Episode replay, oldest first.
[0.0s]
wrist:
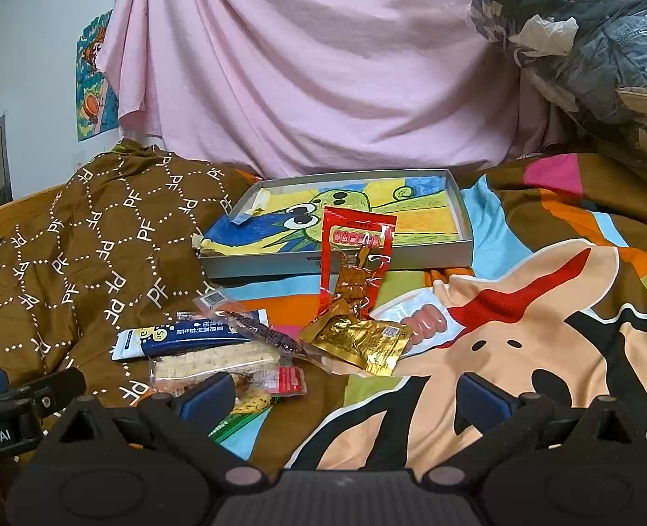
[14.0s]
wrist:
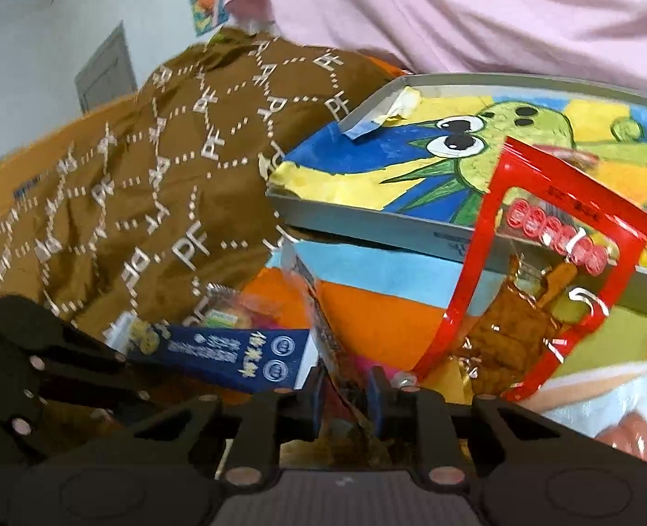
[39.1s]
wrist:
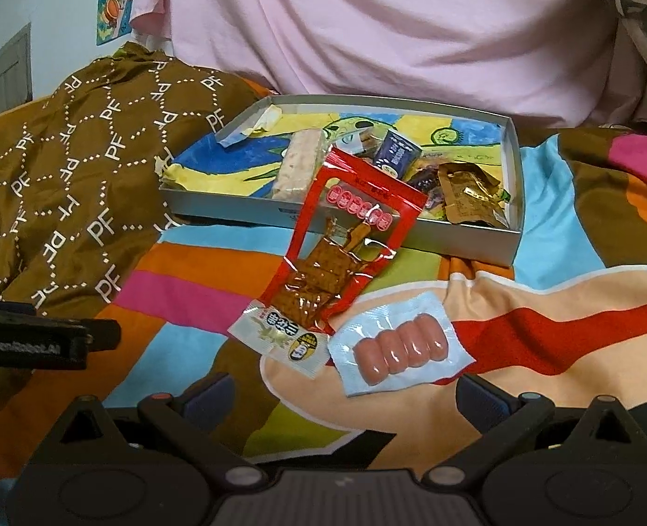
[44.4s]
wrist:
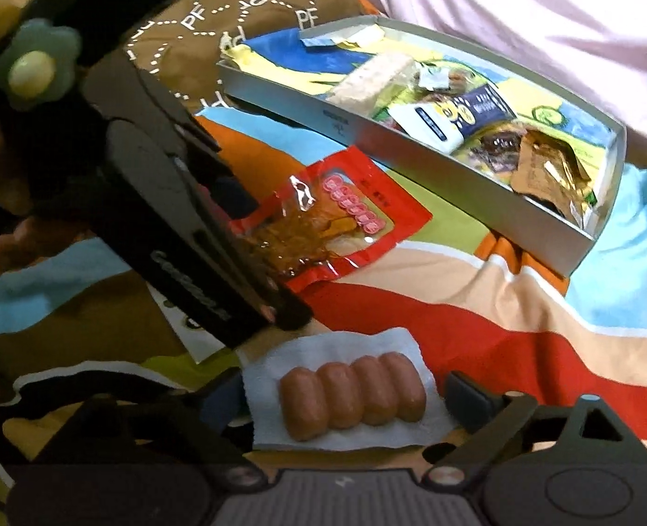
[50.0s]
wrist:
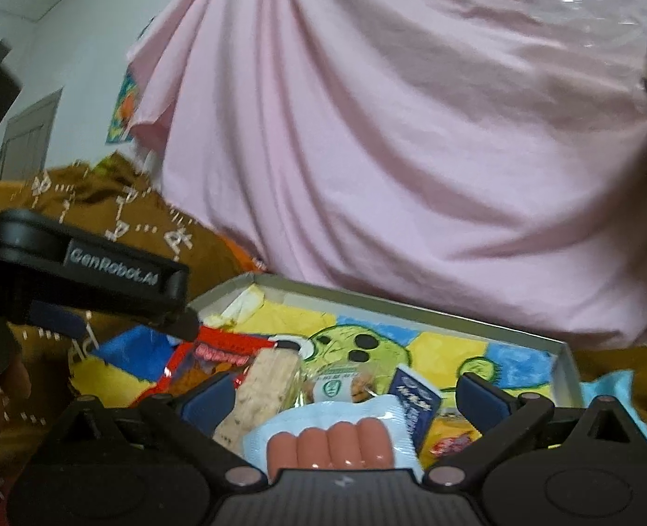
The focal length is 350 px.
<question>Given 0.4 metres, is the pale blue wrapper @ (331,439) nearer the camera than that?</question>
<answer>yes</answer>
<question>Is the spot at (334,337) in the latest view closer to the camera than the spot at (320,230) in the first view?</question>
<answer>yes</answer>
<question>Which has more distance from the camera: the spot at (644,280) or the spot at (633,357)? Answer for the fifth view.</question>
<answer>spot at (644,280)</answer>
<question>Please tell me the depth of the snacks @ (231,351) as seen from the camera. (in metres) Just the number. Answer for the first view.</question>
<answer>0.313</answer>
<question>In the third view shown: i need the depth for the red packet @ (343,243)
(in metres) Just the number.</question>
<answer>0.247</answer>
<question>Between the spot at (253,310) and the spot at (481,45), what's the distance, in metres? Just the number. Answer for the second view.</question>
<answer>0.380</answer>
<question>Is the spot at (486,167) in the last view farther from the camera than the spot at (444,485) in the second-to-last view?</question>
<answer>yes</answer>
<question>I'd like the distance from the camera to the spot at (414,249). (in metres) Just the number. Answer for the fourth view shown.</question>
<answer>0.190</answer>
